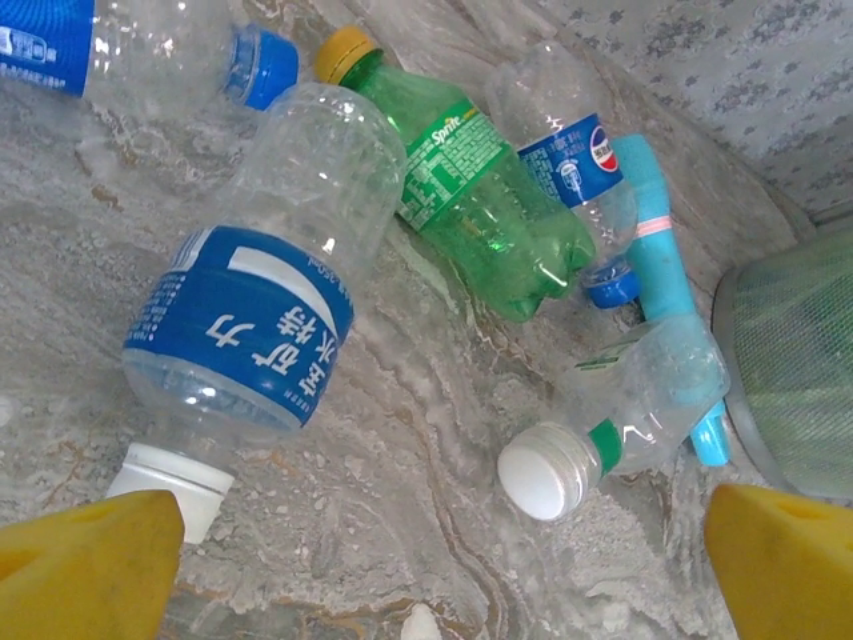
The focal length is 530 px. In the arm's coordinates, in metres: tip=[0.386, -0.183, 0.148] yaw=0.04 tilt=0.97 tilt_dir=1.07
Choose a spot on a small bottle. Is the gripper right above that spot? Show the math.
Small bottle: at (647, 387)
Going straight down, the gripper lands at: (230, 511)
Error right in the image: about 0.186 m
Error up in the image: about 0.060 m
Image right, in the arm's axes = (cos(yaw), sin(yaw)) = (cos(0.04), sin(0.04)) = (0.999, 0.040)
Image up, in the arm's axes = (-sin(yaw), cos(yaw)) = (-0.040, 0.999)
Move = error right * image right + error up * image up = 0.186 * (0.999, 0.040) + 0.060 * (-0.040, 0.999) = (0.183, 0.067) m
New position = tip + move = (0.386, -0.183) + (0.183, 0.067) = (0.569, -0.116) m
Distance to move = sqrt(0.183^2 + 0.067^2) = 0.195 m
Lined up (within 0.02 m)? 0.195 >= 0.02, so no
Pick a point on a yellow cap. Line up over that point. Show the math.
Yellow cap: at (348, 46)
Going straight down, the gripper lands at: (230, 511)
Error right in the image: about 0.015 m
Error up in the image: about 0.199 m
Image right, in the arm's axes = (cos(yaw), sin(yaw)) = (cos(0.04), sin(0.04)) = (0.999, 0.040)
Image up, in the arm's axes = (-sin(yaw), cos(yaw)) = (-0.040, 0.999)
Move = error right * image right + error up * image up = 0.015 * (0.999, 0.040) + 0.199 * (-0.040, 0.999) = (0.007, 0.199) m
New position = tip + move = (0.386, -0.183) + (0.007, 0.199) = (0.393, 0.016) m
Distance to move = sqrt(0.007^2 + 0.199^2) = 0.199 m
Lined up already (within 0.02 m)? 0.199 >= 0.02, so no
